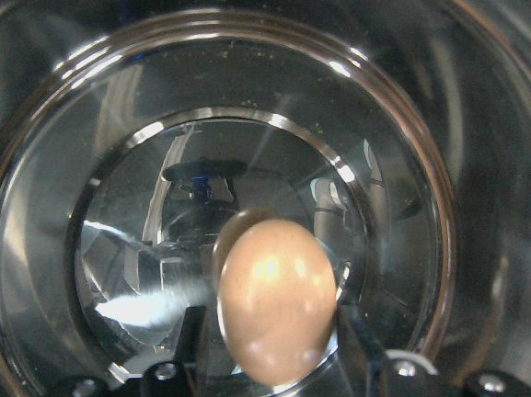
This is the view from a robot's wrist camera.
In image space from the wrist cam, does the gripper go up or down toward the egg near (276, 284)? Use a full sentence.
For pointing at the egg near (276, 284), the required shift in the wrist image is up.
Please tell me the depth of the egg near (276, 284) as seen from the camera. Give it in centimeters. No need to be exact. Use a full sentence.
Judging by eye, the egg near (276, 284) is 14 cm from the camera.
